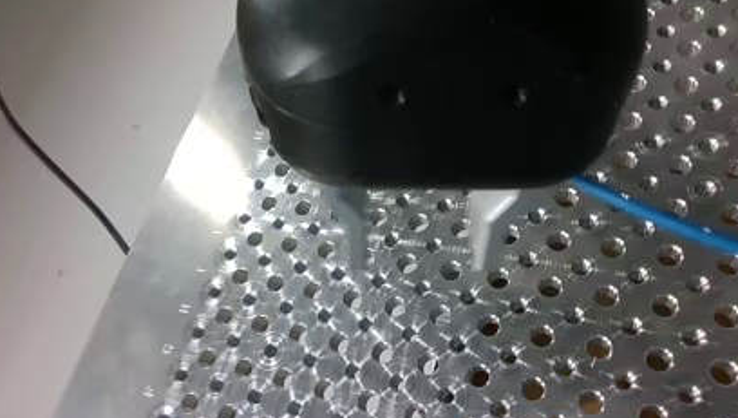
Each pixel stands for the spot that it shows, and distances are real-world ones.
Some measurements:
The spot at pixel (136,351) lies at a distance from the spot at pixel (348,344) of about 0.109 metres.
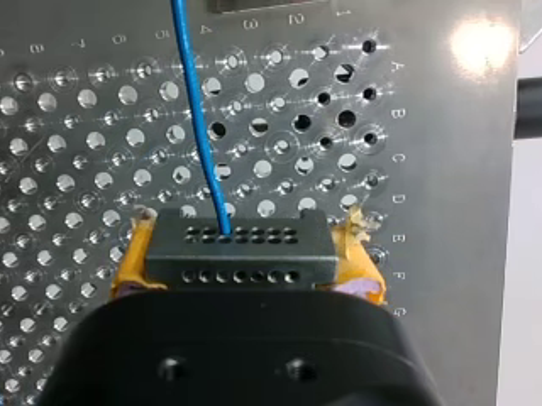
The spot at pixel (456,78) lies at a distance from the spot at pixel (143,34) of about 0.142 metres.
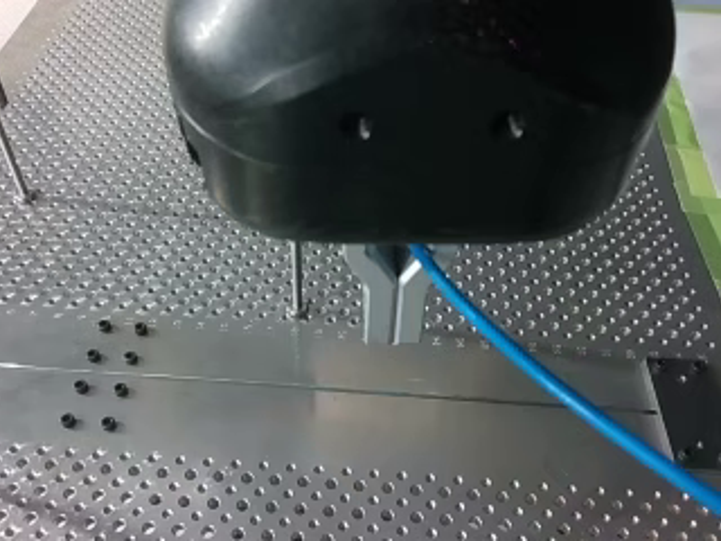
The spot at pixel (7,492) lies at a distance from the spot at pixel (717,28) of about 1.030 metres.
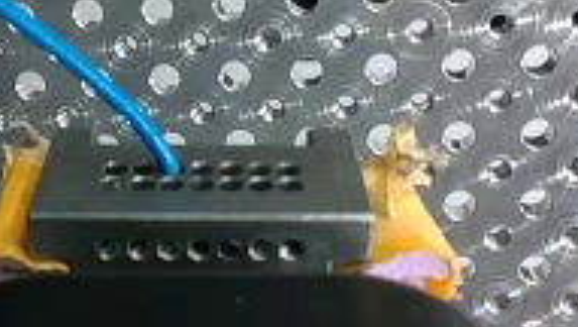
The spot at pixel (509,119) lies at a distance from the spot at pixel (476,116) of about 0.009 metres.
